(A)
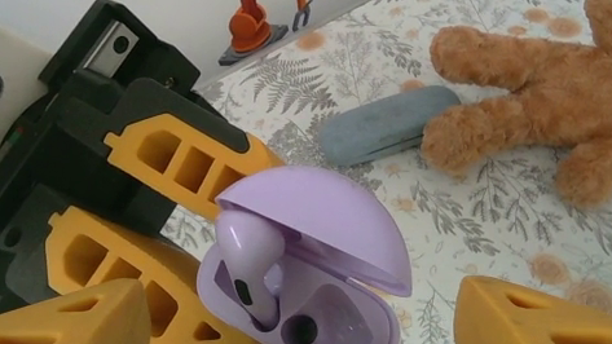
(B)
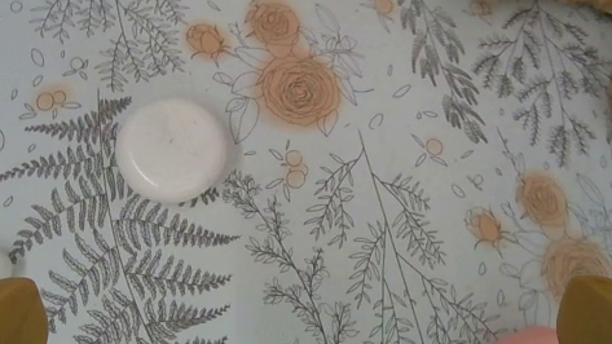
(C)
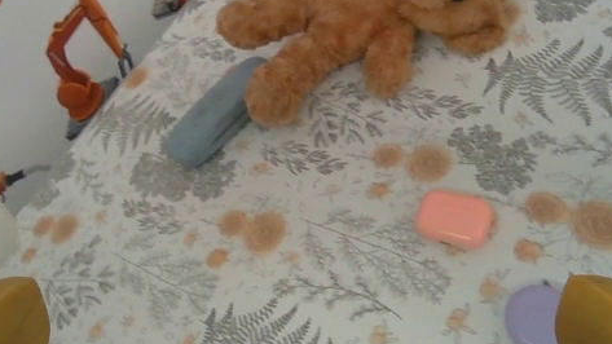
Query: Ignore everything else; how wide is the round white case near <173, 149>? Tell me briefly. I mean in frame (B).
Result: I'd estimate 4.8 centimeters.
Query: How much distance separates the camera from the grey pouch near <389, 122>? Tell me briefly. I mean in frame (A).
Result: The camera is 55.1 centimeters from the grey pouch near <389, 122>.
